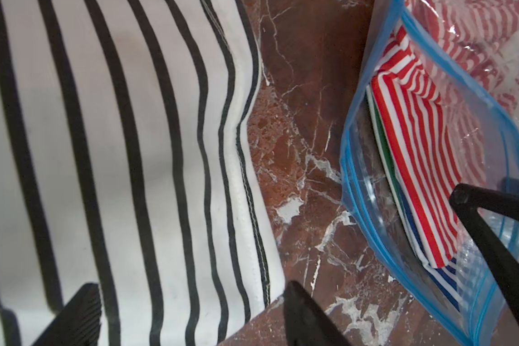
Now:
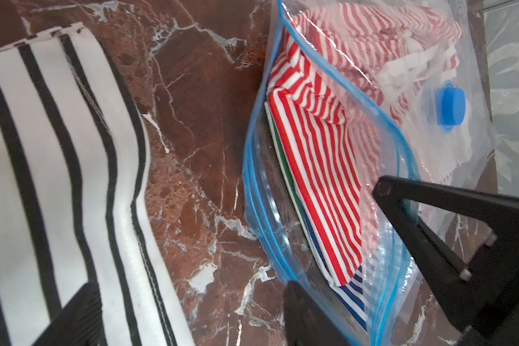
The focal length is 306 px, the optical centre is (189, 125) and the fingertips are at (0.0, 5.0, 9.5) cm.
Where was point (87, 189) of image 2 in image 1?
[210, 101]
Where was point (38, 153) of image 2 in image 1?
[174, 59]
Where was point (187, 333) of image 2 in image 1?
[275, 253]
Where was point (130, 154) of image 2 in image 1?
[245, 75]
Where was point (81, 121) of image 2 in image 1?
[206, 37]
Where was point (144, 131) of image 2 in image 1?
[258, 56]
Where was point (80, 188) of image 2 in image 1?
[205, 98]
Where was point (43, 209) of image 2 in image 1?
[179, 109]
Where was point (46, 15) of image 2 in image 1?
out of view
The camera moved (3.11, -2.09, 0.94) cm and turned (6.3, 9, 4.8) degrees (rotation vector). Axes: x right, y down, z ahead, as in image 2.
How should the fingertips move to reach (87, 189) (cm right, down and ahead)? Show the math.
Match in image 1: (210, 101)
Lens distortion: small
Without the rotation = (210, 101) rotated by (-6.3, -9, -4.8) degrees = (161, 135)
Shift in x = 161 − 87 = 74 px
Pixels from centre = 161 − 189 = -28 px
Depth = (focal length × move right − pixels from centre × move ahead) ÷ shift = (306 × 3.11 − (-28) × 0.94) ÷ 74 = (951.66 − (-26.32)) ÷ 74 = 977.98 ÷ 74 = 13.2 cm
Right of the camera ≈ -4.4 cm
Down from the camera ≈ 2.6 cm
From the fingertips = (right, down, depth) − fingertips = (-4.4, 2.6, 13.2) − (0.0, 5.0, 9.5) = (-4.4, -2.4, 3.7) cm
Between the fingers? no
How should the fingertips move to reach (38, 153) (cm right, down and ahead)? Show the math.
Match in image 1: (174, 59)
Lens distortion: small
Without the rotation = (174, 59) rotated by (-6.3, -9, -4.8) degrees = (122, 96)
Shift in x = 122 − 38 = 84 px
Pixels from centre = 122 − 189 = -67 px
Depth = (focal length × move right − pixels from centre × move ahead) ÷ shift = (306 × 3.11 − (-67) × 0.94) ÷ 84 = (951.66 − (-62.98)) ÷ 84 = 1014.64 ÷ 84 = 12.1 cm
Right of the camera = (x − centre x) × depth ÷ focal length = (38 − 189) × 12.1 ÷ 306 = -6.0 cm
Down from the camera = (y − centre y) × depth ÷ focal length = (153 − 125) × 12.1 ÷ 306 = 1.1 cm
From the fingertips = (right, down, depth) − fingertips = (-6.0, 1.1, 12.1) − (0.0, 5.0, 9.5) = (-6.0, -3.9, 2.6) cm
Between the fingers? no
